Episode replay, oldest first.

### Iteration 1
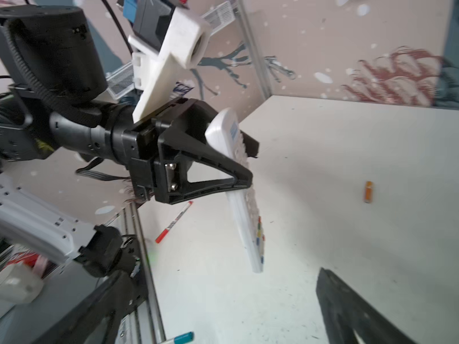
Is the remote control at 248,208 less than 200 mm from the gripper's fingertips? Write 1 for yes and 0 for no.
1

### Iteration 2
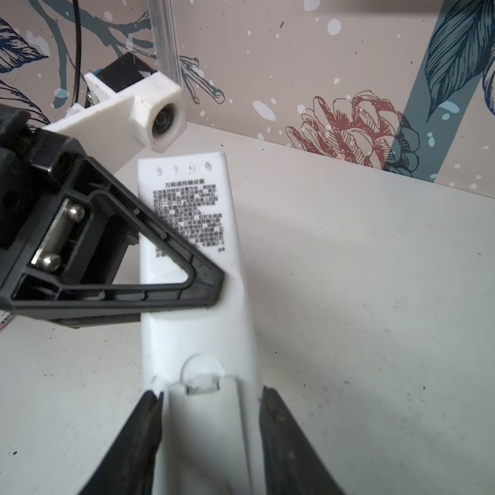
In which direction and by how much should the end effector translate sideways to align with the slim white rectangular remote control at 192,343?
Left 6 mm
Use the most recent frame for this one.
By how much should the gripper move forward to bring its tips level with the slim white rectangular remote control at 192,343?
Roughly 22 mm
